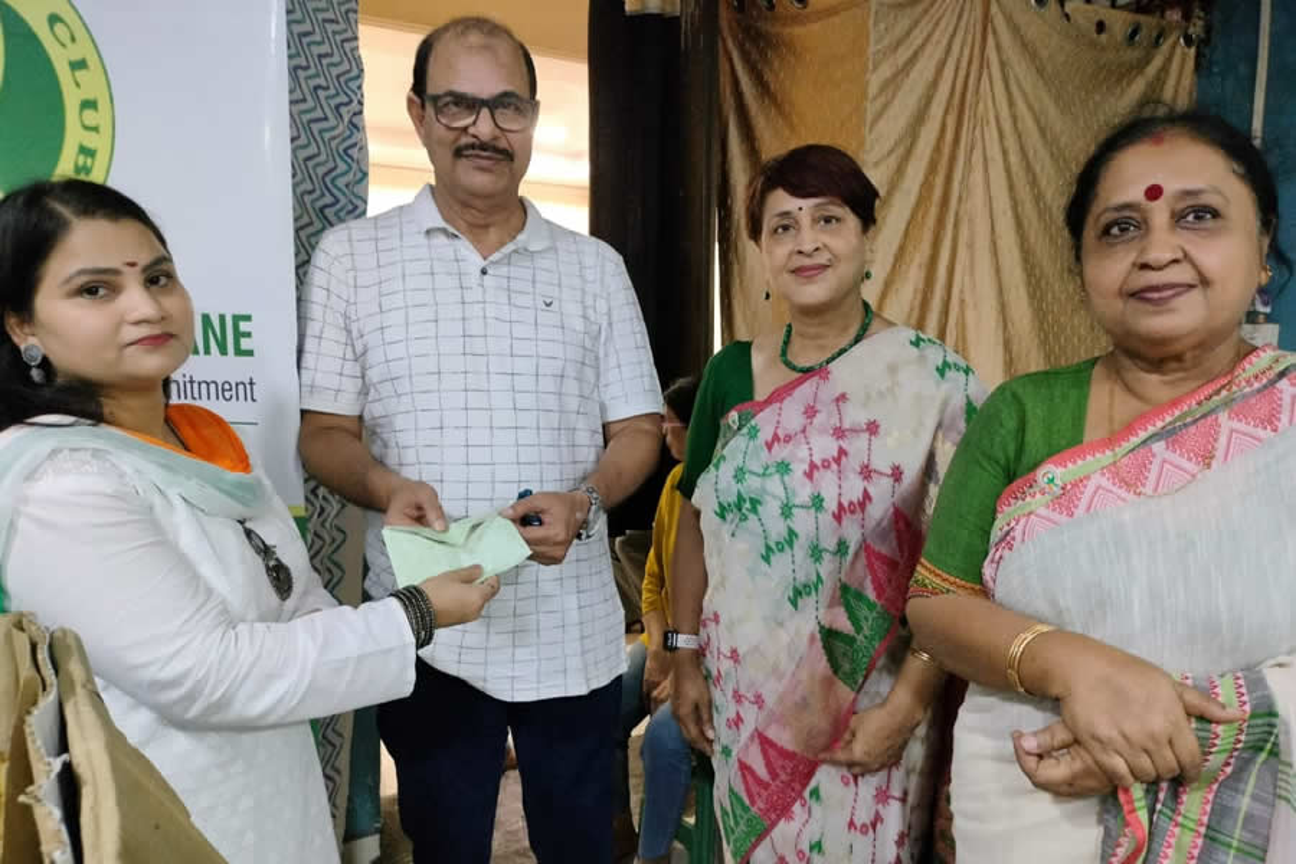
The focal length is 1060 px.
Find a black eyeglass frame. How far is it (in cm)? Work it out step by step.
Location: (487, 105)
Endpoints: (424, 104), (539, 111)
Apparent span = sqrt((539 - 424)^2 + (111 - 104)^2) = 115 px
True span: about 13.7 cm
Depth = focal length * true span / apparent span = 1060 * 13.7 / 115 = 126.3 cm
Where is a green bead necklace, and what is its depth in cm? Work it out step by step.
Location: (834, 353)
Endpoints: (784, 362), (871, 323)
Apparent span = sqrt((871 - 784)^2 + (362 - 323)^2) = 95 px
True span: about 11.6 cm
Depth = focal length * true span / apparent span = 1060 * 11.6 / 95 = 129.4 cm
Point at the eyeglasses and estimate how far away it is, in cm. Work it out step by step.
Location: (473, 105)
Endpoints: (424, 101), (537, 113)
Apparent span = sqrt((537 - 424)^2 + (113 - 101)^2) = 114 px
True span: about 13.6 cm
Depth = focal length * true span / apparent span = 1060 * 13.6 / 114 = 126.5 cm
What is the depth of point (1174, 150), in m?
0.904
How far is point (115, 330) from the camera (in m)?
0.941
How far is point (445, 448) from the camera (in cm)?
127.5
